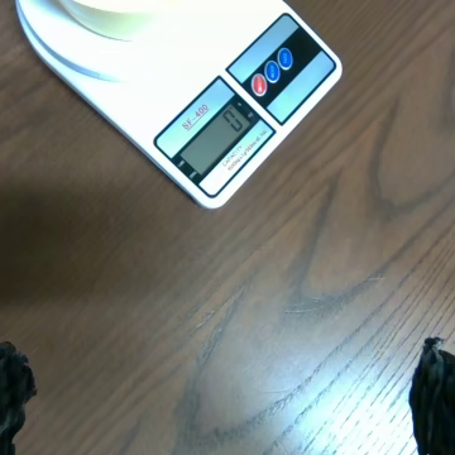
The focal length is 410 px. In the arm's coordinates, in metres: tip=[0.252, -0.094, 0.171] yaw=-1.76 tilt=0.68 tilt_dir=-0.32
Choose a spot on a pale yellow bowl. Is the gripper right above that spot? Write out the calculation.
Pale yellow bowl: at (118, 19)
Going straight down, the gripper lands at: (191, 336)
Offset right in the image ≈ -0.050 m
Offset up in the image ≈ 0.174 m
Image right, in the arm's axes = (cos(yaw), sin(yaw)) = (cos(-1.76), sin(-1.76)) = (-0.188, -0.982)
Image up, in the arm's axes = (-sin(yaw), cos(yaw)) = (0.982, -0.188)
Move = offset right × image right + offset up × image up = -0.050 × (-0.188, -0.982) + 0.174 × (0.982, -0.188) = (0.180, 0.016) m
Goal = tip + move = (0.252, -0.094) + (0.180, 0.016) = (0.432, -0.078) m
Length of the move = √(0.180² + 0.016²) = 0.181 m
Lined up (within 0.02 m)? 0.181 ≥ 0.02, so no
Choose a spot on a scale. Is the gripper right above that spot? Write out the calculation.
Scale: at (209, 87)
Going straight down, the gripper lands at: (191, 336)
Offset right in the image ≈ 0.005 m
Offset up in the image ≈ 0.165 m
Image right, in the arm's axes = (cos(yaw), sin(yaw)) = (cos(-1.76), sin(-1.76)) = (-0.188, -0.982)
Image up, in the arm's axes = (-sin(yaw), cos(yaw)) = (0.982, -0.188)
Move = offset right × image right + offset up × image up = 0.005 × (-0.188, -0.982) + 0.165 × (0.982, -0.188) = (0.161, -0.036) m
Goal = tip + move = (0.252, -0.094) + (0.161, -0.036) = (0.413, -0.130) m
Length of the move = √(0.161² + (-0.036)²) = 0.165 m
Lined up (within 0.02 m)? 0.165 ≥ 0.02, so no
